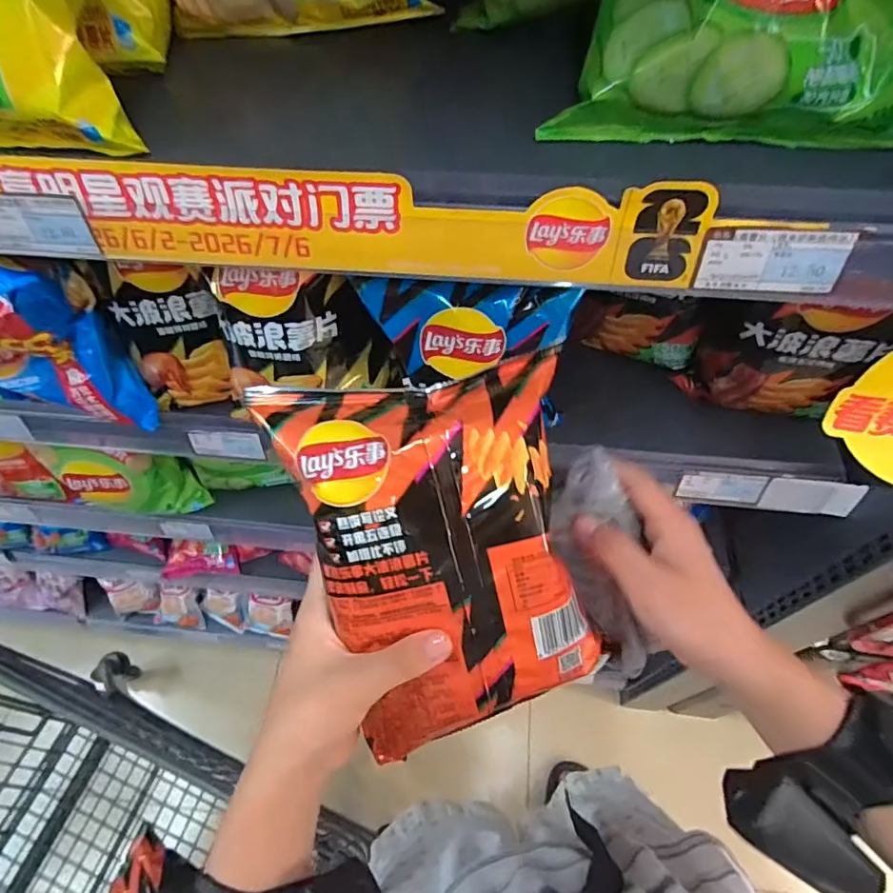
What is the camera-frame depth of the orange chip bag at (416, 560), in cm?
28.1
